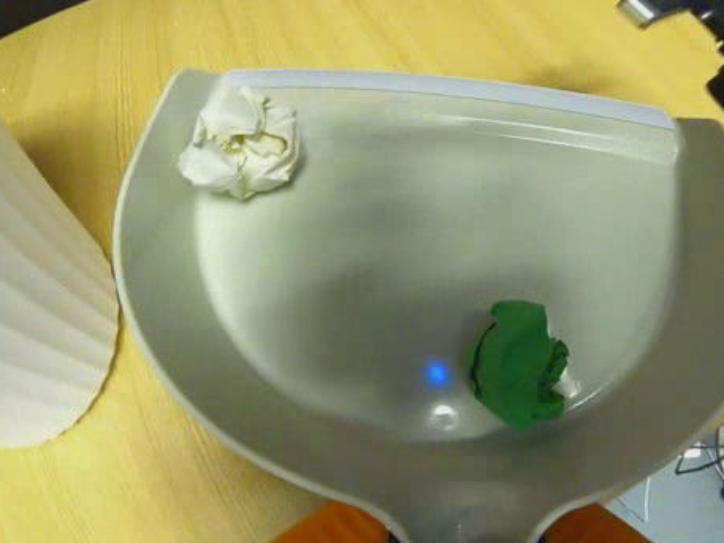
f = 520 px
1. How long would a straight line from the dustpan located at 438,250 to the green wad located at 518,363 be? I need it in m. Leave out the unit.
0.045
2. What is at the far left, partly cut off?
It is a white container-like object with a ridged surface.
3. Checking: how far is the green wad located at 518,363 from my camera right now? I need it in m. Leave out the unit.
0.132
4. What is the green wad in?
The grey dustpan.
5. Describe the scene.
A grey dustpan holding two crumpled wads, one white and one green, is seen from above over a light wooden surface. A white ridged container stands on the left. Orange parts show at the bottom edge, and some cables are visible at the lower right.
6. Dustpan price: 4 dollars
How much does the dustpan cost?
4 dollars
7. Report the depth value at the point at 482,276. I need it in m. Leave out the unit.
0.148
